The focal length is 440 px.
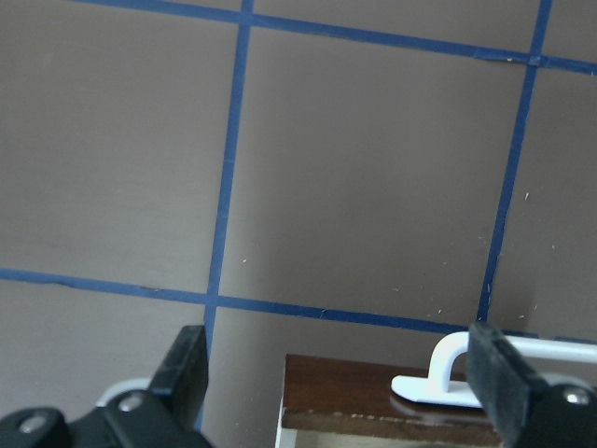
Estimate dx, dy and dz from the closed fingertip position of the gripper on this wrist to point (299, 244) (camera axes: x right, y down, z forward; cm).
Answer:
(-1.7, -2.1, 21.9)

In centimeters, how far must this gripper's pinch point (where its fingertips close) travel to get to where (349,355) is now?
24.5

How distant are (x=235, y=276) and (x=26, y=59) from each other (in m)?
0.25

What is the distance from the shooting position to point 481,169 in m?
0.37

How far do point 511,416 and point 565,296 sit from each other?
0.33 m

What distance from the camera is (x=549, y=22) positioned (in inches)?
14.14

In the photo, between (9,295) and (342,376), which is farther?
(9,295)

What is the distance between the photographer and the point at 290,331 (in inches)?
15.22

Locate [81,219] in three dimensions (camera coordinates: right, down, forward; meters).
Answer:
(-0.192, -0.003, 0.373)

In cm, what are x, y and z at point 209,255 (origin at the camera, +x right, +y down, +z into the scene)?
(-8.4, 2.8, 37.8)

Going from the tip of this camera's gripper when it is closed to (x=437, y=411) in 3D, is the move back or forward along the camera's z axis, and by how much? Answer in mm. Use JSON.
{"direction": "forward", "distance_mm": 58}

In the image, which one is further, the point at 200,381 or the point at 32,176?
the point at 32,176

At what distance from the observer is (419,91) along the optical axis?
364mm

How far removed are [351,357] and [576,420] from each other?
1.028 feet

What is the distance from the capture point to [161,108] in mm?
363

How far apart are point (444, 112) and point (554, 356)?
206mm

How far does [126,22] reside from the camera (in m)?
0.35

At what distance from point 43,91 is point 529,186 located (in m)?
0.42

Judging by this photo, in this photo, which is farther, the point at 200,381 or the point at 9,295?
the point at 9,295

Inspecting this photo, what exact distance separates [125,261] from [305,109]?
0.664 ft

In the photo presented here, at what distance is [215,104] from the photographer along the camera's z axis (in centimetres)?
36.3

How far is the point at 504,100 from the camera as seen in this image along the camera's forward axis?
36.6 cm

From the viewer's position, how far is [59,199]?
0.37m

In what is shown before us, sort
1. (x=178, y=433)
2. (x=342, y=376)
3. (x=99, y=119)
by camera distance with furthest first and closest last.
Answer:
(x=99, y=119) → (x=342, y=376) → (x=178, y=433)

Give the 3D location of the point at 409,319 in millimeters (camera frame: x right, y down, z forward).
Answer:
(92, 86, 387)

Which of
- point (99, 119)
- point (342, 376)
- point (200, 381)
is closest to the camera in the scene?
point (200, 381)

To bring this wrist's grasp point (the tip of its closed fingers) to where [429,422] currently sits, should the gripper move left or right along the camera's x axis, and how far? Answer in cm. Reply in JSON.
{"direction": "right", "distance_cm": 4.7}
